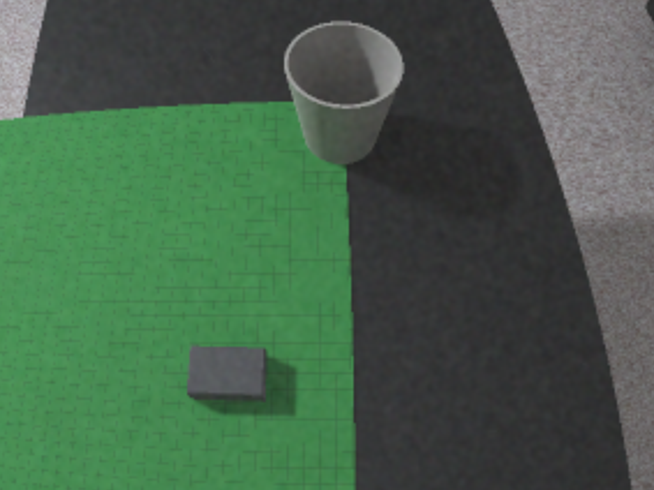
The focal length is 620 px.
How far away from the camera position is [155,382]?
0.444 meters

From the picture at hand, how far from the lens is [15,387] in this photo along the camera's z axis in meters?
0.437

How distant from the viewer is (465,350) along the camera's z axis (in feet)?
1.520

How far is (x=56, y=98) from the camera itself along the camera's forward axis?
0.565 metres

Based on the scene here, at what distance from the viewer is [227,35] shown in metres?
0.601

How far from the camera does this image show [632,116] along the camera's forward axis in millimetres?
1592

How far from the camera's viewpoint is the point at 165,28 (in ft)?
1.988

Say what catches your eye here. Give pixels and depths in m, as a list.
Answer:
- block (227, 373): 0.427 m
- cup (343, 77): 0.526 m

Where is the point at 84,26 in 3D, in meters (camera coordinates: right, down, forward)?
(-0.258, -0.242, 0.610)

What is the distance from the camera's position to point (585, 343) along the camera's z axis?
467 millimetres

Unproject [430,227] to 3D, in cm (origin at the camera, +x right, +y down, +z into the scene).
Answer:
(8.6, -1.5, 50.8)
